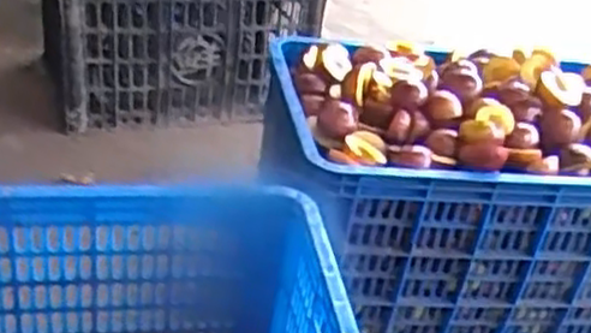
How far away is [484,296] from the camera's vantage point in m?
1.070

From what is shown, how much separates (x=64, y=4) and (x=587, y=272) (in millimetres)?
973

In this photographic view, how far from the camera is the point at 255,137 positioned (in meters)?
1.676

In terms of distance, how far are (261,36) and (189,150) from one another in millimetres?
263

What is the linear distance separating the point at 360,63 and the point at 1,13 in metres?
0.847

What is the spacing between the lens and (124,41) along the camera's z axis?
148.4 centimetres

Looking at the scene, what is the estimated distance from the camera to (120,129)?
1.563 metres

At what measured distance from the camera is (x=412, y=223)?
3.313 ft

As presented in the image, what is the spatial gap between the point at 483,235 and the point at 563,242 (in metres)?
0.093

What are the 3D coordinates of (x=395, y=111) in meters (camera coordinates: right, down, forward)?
(0.127, -0.069, 1.080)

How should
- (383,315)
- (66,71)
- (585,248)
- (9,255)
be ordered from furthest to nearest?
1. (66,71)
2. (383,315)
3. (585,248)
4. (9,255)

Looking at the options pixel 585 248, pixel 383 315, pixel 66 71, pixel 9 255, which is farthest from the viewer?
pixel 66 71

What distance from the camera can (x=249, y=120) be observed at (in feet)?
5.443

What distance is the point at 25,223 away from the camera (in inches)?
34.64

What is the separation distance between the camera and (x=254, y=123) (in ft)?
5.453

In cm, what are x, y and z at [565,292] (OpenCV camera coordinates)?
(33.4, 15.6, 104.4)

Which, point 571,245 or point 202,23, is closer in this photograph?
point 571,245

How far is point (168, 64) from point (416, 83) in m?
0.619

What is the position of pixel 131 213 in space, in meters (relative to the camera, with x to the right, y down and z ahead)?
(-0.170, 0.049, 0.891)

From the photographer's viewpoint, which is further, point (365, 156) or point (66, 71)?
point (66, 71)

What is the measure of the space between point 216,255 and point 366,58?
1.172 feet

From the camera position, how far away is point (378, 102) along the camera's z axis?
108.6 cm

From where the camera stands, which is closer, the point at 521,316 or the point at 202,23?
the point at 521,316
